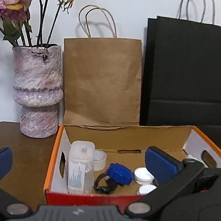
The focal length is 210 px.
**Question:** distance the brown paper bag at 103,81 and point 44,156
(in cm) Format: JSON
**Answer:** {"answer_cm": 23.7}

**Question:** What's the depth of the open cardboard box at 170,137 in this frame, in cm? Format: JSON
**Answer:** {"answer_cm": 50.4}

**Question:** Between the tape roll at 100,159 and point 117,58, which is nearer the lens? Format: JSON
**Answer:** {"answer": "tape roll at 100,159"}

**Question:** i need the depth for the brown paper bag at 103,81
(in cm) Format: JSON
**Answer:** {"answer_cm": 52.8}

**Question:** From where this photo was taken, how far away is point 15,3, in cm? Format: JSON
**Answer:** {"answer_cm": 32.7}

